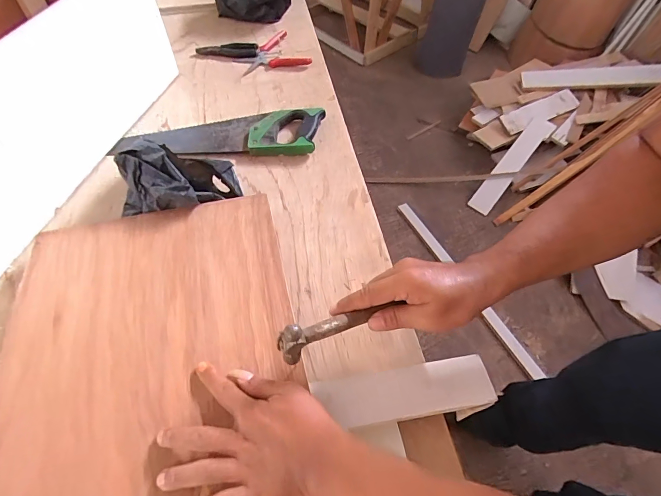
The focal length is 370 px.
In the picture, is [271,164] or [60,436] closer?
[60,436]

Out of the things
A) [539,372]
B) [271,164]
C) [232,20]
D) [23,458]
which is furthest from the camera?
[539,372]

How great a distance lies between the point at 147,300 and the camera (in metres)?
0.458

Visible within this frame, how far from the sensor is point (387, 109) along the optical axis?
1.840m

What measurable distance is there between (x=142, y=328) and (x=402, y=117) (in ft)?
5.375

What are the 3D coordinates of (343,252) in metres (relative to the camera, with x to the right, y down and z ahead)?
(0.018, 0.006, 0.571)

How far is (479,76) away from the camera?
2.104 meters

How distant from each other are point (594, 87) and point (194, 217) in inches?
66.52

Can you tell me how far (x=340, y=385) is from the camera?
0.432 meters

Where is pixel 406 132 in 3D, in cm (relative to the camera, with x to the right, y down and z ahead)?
(35.4, -54.3, 174.5)

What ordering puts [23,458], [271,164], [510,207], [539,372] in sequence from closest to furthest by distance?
1. [23,458]
2. [271,164]
3. [539,372]
4. [510,207]

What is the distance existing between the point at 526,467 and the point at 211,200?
1.087m

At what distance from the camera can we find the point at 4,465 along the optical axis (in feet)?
1.165

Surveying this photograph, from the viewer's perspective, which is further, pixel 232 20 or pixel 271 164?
pixel 232 20

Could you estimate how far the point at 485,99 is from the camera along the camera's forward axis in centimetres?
158.9

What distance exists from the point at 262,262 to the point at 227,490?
0.256 m

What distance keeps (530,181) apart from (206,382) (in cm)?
148.9

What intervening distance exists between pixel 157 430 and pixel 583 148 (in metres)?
1.635

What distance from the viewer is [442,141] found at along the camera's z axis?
169.4cm

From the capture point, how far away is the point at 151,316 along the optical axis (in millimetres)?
447

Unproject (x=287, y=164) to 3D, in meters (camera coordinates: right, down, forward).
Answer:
(-0.079, -0.153, 0.667)

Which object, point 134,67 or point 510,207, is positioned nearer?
point 134,67

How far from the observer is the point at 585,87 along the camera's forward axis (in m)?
1.510
